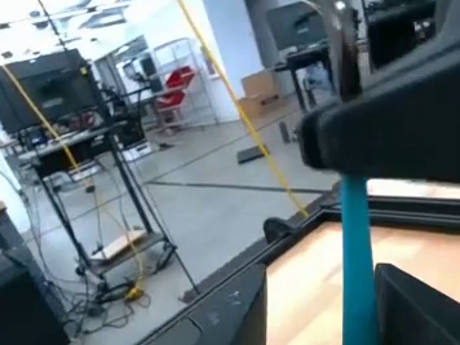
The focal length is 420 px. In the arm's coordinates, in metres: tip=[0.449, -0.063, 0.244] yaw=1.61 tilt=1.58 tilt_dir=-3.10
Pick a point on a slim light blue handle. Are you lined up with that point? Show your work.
Slim light blue handle: pixel (358, 318)
Spot straight below the gripper: below the image
Gap right in the image ≈ 0.007 m
Gap up in the image ≈ -0.014 m (measured in the arm's xy plane; from this camera angle, the point appears above the landing spot)
Image right, in the arm's axes = (cos(yaw), sin(yaw)) = (cos(1.61), sin(1.61)) = (-0.039, 0.999)
Image up, in the arm's axes = (-sin(yaw), cos(yaw)) = (-0.999, -0.039)
Move = gap right × image right + gap up × image up = 0.007 × (-0.039, 0.999) + (-0.014) × (-0.999, -0.039) = (0.014, 0.008) m
New position = tip + move = (0.449, -0.063) + (0.014, 0.008) = (0.463, -0.055) m
Length of the move = √(0.014² + 0.008²) = 0.016 m
Lined up (within 0.02 m)? 0.016 < 0.02, so yes
